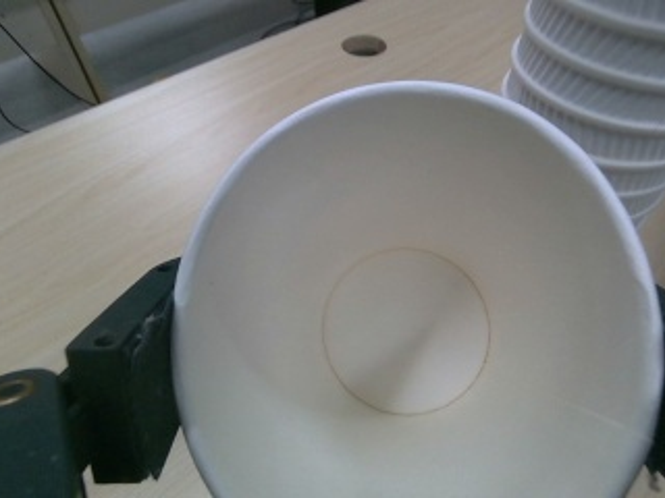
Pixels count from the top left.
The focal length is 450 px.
camera-to-spot at 30,397 distance:
6 cm
the spot at 485,258 depth (from camera):
10 cm
the spot at 104,297/the spot at 470,397 farther from lens:
the spot at 104,297
depth reading for the spot at 277,177:
9 cm
the spot at 470,397 to the spot at 485,258 straight line:
3 cm
